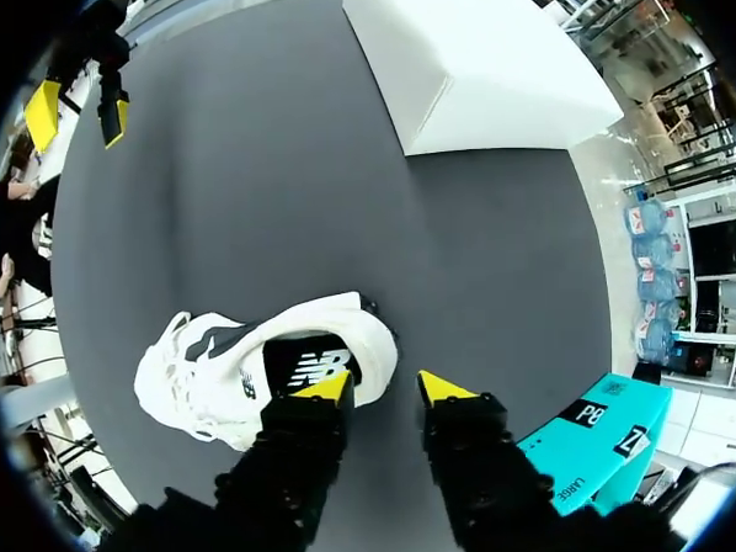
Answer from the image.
Which of the surface at (507, 349) and the sneaker seen at (239, 362) is at the greater distance from the camera?
The surface at (507, 349) is farther.
Which of the surface at (259, 160) and the surface at (190, 398) is the camera farther from?
Looks like the surface at (259, 160).
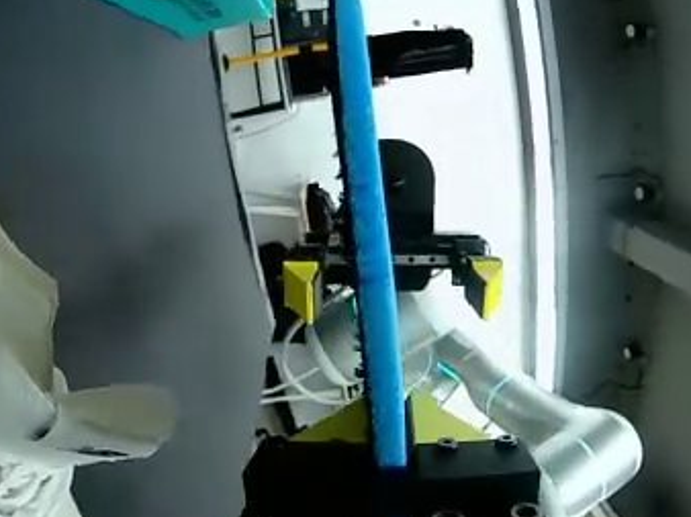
Which of the insole seen at (366, 182) and the surface at (630, 330) is at the greater distance from the camera?
The surface at (630, 330) is farther.
Which of the surface at (373, 3) and the surface at (555, 293) is the camera farther from?
Looks like the surface at (555, 293).
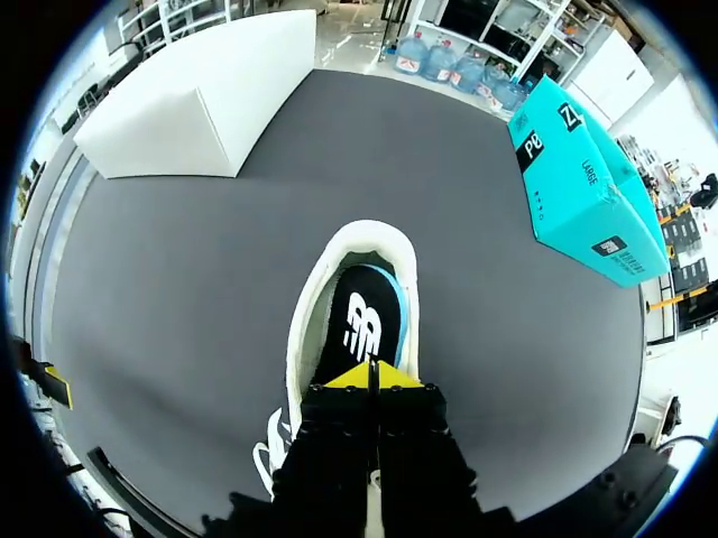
Which of the single black insole seen at (362, 319) and the surface at (263, 158) is at the greater distance from the camera?
The surface at (263, 158) is farther.
Which of the surface at (263, 419) and the surface at (340, 270) is the camera farther from?
Looks like the surface at (263, 419).
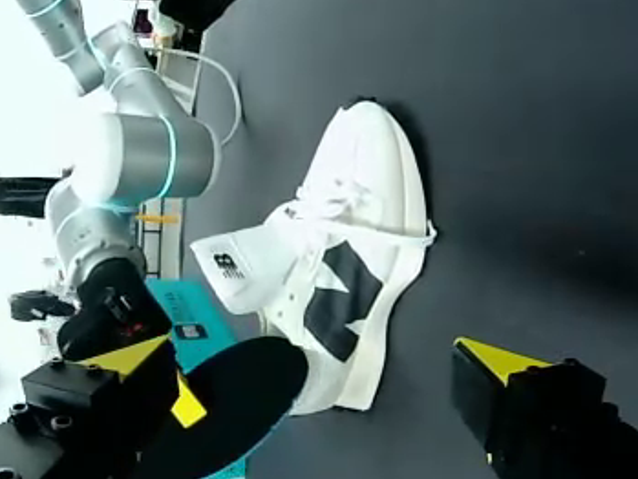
Which of the sneaker seen at (351, 236) and the surface at (487, 147) is at the greater distance from the camera?
The sneaker seen at (351, 236) is farther.
Which of the surface at (116, 324) and the surface at (31, 304) is the camera farther from?
Looks like the surface at (31, 304).
